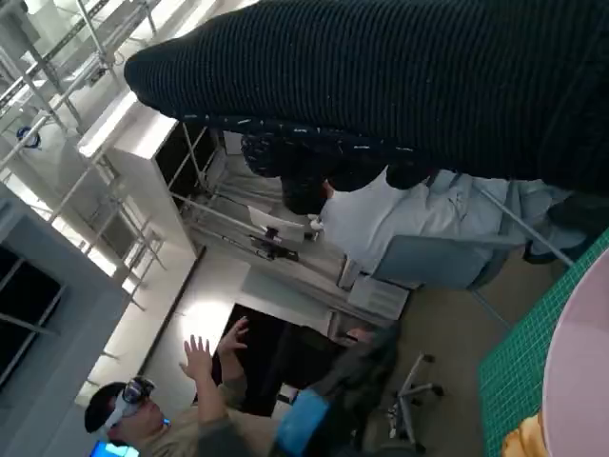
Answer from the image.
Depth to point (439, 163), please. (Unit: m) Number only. 0.08
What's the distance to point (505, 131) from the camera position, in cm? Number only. 7
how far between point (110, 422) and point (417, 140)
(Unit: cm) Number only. 138
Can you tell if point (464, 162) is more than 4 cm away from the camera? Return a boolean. True
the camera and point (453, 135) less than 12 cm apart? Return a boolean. True
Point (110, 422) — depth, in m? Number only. 1.15
